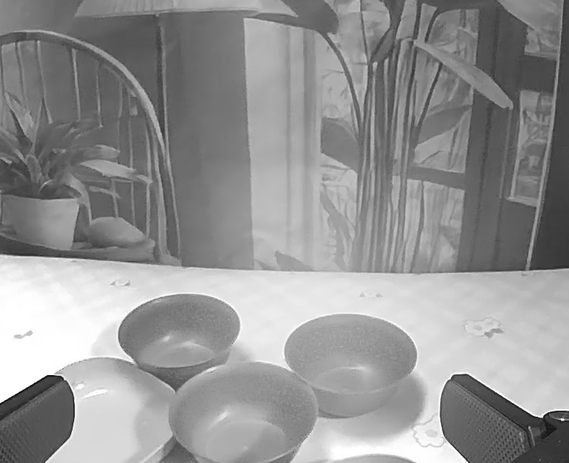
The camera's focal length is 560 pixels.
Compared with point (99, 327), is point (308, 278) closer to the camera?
Nope
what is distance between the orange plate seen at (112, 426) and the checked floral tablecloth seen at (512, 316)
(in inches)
Around 17.7 inches.
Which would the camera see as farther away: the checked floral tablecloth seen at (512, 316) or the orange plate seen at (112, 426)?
The checked floral tablecloth.
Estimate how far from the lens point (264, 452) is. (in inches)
17.6 inches or so.
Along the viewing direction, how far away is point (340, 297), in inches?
The camera is 26.2 inches from point (340, 297).
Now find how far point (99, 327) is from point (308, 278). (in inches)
Roughly 10.3 inches.
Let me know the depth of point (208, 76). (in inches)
It's about 27.6 inches away.
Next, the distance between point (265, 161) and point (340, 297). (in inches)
Roughly 8.2 inches in a straight line.
